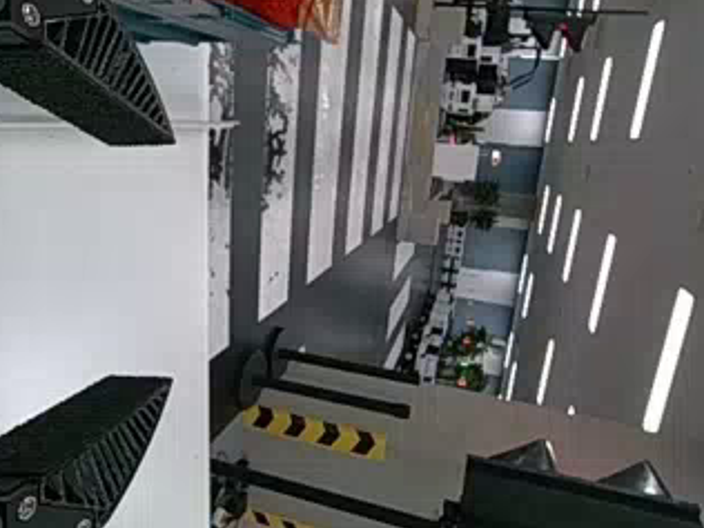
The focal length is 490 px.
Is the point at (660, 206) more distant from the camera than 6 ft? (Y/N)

Y

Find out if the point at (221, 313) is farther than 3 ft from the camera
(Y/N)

Y

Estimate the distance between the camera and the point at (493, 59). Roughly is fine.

The point at (493, 59) sits about 29 ft away.

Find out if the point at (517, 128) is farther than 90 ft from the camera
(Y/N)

N

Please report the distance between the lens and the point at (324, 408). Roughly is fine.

That's 9 ft.

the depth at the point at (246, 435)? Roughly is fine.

It's roughly 9 ft from the lens.

